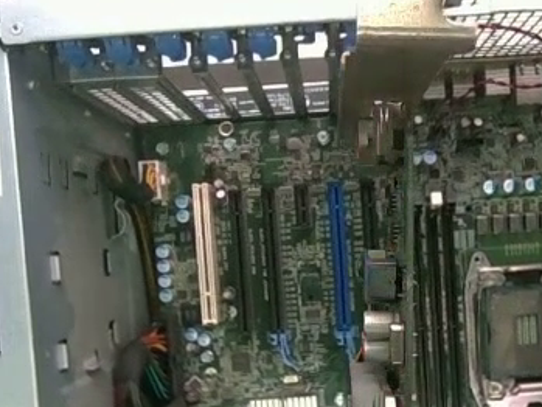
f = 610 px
How far back from the lens is the point at (137, 103), in inches?

13.3 inches

How far back from the lens is the point at (255, 173), in inches?

15.4 inches

How far back from the lens is the point at (2, 241), in inches?

9.9 inches

How far back from the lens is the point at (530, 180), in inches?

14.4 inches

